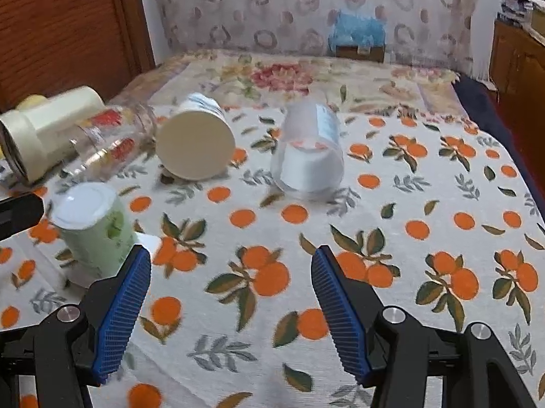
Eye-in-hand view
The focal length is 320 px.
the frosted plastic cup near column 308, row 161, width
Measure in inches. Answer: Looks like 2 in.
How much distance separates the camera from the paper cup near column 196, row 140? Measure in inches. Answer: The camera is 11 in from the paper cup near column 196, row 140.
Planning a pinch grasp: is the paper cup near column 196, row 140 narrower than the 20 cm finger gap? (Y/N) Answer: Y
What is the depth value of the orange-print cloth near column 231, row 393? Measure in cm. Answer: 14 cm.
